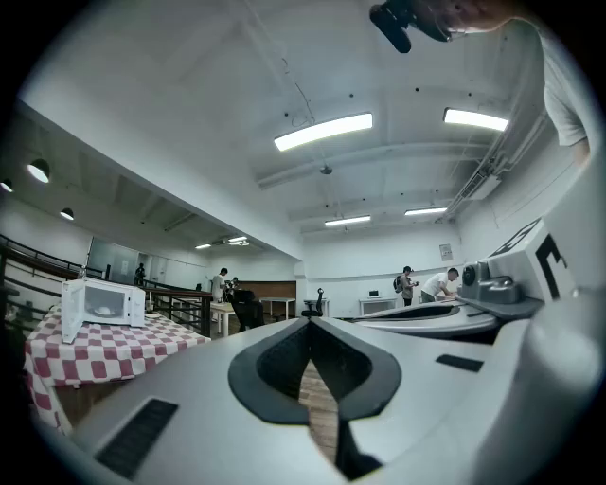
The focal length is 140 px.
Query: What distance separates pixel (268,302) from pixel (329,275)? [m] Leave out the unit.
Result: 2.44
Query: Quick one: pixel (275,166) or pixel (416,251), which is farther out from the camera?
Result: pixel (416,251)
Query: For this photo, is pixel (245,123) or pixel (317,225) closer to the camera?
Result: pixel (245,123)
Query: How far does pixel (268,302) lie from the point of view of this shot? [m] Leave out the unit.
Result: 4.98
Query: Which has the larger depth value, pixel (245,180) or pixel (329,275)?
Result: pixel (329,275)
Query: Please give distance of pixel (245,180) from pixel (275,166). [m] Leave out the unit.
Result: 0.69
